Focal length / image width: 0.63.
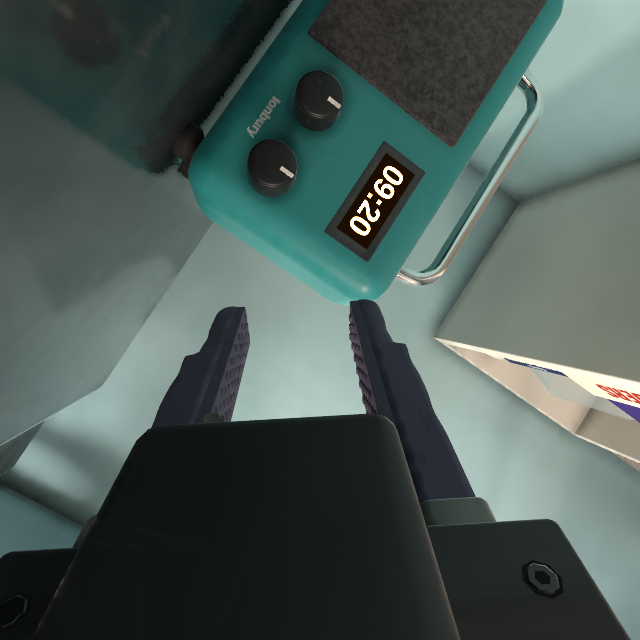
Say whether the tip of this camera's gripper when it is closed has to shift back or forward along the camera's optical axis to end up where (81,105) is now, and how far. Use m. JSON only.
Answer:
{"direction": "back", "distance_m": 0.023}

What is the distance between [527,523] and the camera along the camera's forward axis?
0.060 meters

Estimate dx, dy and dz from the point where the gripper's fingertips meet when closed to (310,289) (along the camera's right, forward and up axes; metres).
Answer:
(-0.009, 0.597, 0.057)

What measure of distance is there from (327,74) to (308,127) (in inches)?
1.10

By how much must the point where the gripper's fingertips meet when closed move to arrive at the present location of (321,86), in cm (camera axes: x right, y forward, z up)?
(0.9, 5.5, 12.7)

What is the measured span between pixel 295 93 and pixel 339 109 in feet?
0.083

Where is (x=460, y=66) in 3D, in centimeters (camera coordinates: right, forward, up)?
(8.6, 25.3, 15.5)

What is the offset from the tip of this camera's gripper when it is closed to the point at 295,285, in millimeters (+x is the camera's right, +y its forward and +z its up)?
(-36, 592, 64)

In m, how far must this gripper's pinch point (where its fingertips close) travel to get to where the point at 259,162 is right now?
0.100

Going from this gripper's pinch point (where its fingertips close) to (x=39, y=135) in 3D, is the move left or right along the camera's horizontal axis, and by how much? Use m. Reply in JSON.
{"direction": "left", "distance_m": 0.084}

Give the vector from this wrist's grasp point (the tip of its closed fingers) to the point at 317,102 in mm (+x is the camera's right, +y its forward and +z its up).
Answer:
(7, 55, 118)

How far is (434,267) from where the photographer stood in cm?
29.4

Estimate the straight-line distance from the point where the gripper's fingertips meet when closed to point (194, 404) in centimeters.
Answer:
7.0

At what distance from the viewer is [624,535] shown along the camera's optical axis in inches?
35.32

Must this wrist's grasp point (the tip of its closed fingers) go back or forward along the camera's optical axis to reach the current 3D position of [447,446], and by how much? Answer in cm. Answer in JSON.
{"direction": "back", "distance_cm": 8.0}

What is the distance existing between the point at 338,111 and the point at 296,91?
0.025 m

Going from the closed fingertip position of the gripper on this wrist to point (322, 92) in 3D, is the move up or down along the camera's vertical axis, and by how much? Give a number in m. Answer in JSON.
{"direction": "up", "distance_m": 0.124}

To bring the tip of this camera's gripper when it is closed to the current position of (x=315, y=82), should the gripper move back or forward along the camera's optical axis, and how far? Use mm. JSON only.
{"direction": "forward", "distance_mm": 54}

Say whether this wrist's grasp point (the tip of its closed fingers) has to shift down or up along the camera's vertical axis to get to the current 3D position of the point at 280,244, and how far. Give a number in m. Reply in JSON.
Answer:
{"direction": "up", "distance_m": 0.046}

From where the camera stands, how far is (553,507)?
0.867 metres
